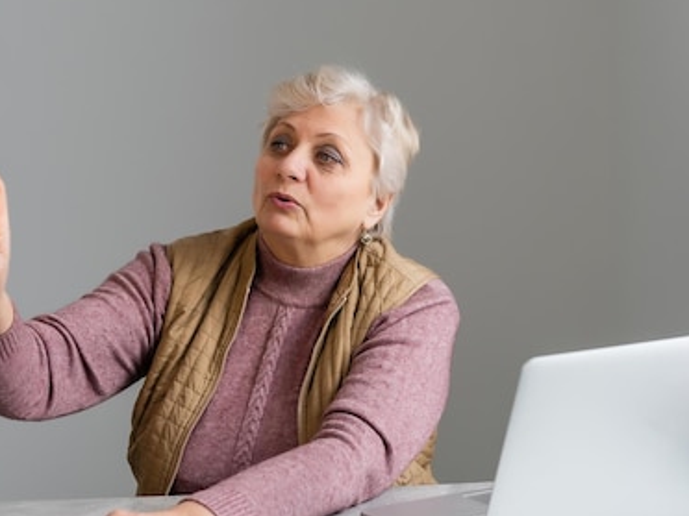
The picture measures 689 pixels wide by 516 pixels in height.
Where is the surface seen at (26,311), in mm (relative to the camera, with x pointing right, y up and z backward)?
(-712, -121, -3261)

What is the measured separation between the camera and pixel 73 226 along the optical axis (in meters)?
3.26

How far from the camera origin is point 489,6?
10.8ft

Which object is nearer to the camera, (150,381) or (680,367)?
(680,367)

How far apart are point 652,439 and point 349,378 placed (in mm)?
536

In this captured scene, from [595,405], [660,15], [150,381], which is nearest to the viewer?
[595,405]

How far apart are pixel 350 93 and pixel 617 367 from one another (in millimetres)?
859

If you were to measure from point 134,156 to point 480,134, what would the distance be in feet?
2.56

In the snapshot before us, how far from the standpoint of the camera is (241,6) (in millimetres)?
3252

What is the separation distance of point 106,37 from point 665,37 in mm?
1199

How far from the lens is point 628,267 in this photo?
10.6 ft

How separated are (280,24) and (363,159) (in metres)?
1.09

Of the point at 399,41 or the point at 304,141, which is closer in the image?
the point at 304,141

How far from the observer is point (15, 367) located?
6.51ft

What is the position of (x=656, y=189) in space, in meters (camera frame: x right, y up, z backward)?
(0.64, 0.14, -3.04)

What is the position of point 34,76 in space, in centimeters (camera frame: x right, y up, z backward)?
(-69, 40, -321)

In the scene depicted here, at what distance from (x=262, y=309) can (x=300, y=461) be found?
1.65ft

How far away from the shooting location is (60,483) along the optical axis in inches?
131

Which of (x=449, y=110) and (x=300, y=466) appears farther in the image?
(x=449, y=110)

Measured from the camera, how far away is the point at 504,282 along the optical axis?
337 centimetres

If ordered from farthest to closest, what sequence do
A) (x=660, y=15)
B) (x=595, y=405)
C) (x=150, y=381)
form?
1. (x=660, y=15)
2. (x=150, y=381)
3. (x=595, y=405)

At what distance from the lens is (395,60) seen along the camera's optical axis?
10.8 feet

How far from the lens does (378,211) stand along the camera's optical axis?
2324 mm
